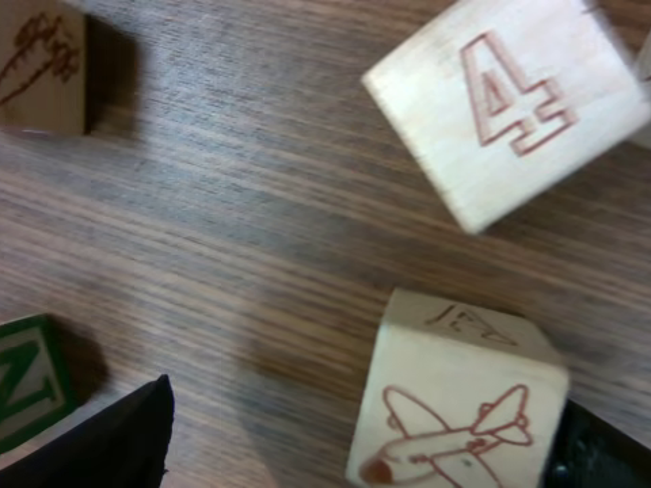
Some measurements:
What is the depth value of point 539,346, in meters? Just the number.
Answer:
0.075
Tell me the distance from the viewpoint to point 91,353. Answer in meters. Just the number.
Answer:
0.123
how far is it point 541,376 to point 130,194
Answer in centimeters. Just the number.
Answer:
10.1
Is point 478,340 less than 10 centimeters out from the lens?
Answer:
Yes
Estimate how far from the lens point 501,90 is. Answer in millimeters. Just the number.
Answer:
61
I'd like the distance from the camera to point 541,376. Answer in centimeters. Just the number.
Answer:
6.6
